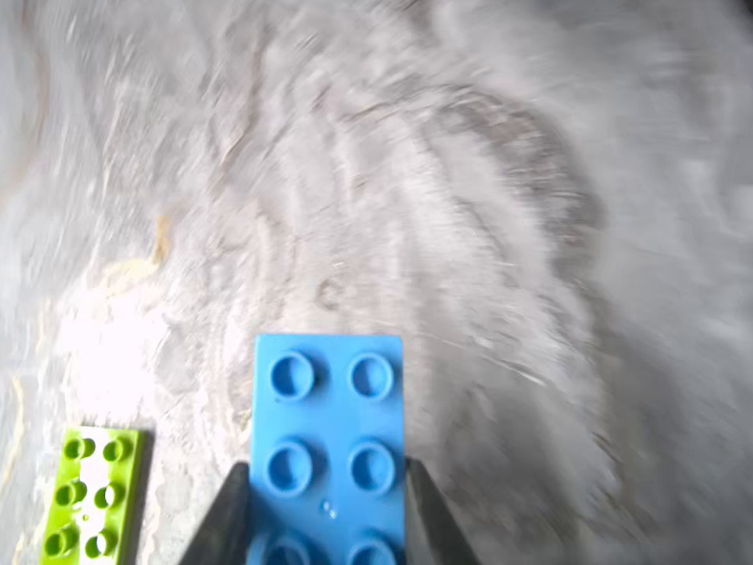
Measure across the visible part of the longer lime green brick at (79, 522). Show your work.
Actual span ~ 3.4 cm
Opposite edges: (48, 516), (130, 532)
Span in the image = sqrt((130 - 48)**2 + (532 - 516)**2) = 84 px
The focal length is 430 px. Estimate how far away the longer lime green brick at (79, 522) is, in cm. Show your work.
Distance = focal length * actual span / span in the image = 430 * 3.4 / 84 = 17.4 cm
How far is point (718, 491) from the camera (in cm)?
19.2
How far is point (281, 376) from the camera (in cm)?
9.0
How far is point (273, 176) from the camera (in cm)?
23.4
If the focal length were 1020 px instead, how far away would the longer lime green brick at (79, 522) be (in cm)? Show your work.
Distance = focal length * actual span / span in the image = 1020 * 3.4 / 84 = 41.3 cm
